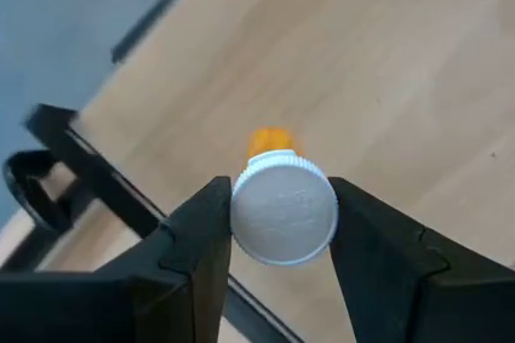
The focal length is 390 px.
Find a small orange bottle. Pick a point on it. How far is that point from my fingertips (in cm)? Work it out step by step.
Where the fingertips would meet: pixel (286, 197), depth ~ 11.0 cm
Small orange bottle: pixel (281, 204), depth ~ 8.8 cm
Forward = object depth - fingertip depth = 8.8 - 11.0 = -2.2 cm
Right of the fingertips ~ -0.3 cm
Down from the fingertips ~ -0.2 cm
Total distance = sqrt(forward**2 + right**2 + down**2) = sqrt((-2.2)**2 + (-0.3)**2 + (-0.2)**2) = 2.2 cm
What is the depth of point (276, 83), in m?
0.18
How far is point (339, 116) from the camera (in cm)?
17.5
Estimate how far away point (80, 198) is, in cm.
32.5
